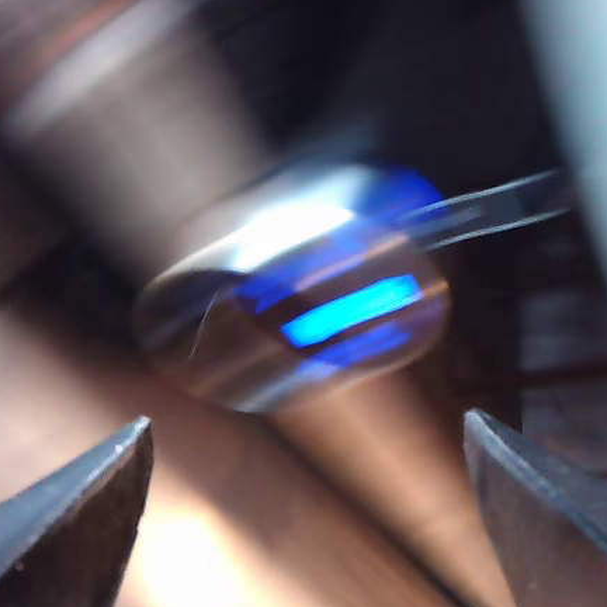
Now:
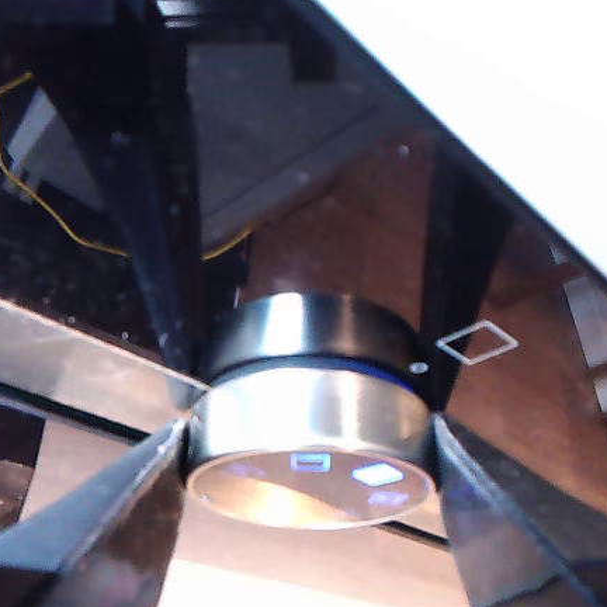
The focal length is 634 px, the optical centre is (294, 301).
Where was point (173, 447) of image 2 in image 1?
moved
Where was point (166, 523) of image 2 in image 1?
on the gripper
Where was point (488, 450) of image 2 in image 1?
on the gripper
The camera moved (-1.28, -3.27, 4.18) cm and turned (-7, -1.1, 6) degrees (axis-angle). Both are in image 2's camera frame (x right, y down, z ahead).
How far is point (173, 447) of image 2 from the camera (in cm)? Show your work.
Same point in image 1: it moved, so can't triangulate
Depth ≈ 11.7 cm
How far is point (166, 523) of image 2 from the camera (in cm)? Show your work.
Same point in image 1: it moves with the camera, so can't triangulate
Depth ≈ 11.6 cm
